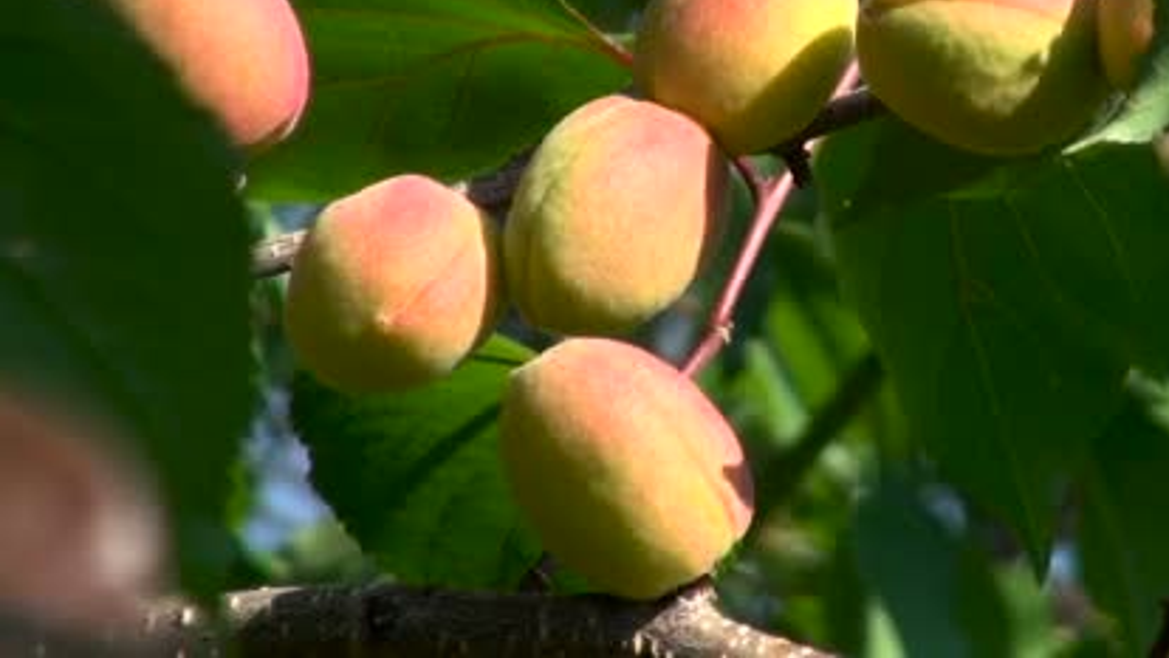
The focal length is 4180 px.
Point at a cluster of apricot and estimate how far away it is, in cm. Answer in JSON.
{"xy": [639, 187], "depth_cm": 64.1}
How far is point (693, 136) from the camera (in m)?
0.66
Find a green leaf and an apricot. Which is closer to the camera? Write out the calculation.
Green leaf: at (1003, 300), depth ≈ 74.1 cm
Apricot: at (622, 467), depth ≈ 62.1 cm
Depths: 62.1 < 74.1
Answer: apricot
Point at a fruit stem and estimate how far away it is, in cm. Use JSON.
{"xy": [755, 244], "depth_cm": 69.5}
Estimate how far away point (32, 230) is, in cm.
45.1
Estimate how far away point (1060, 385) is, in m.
0.74
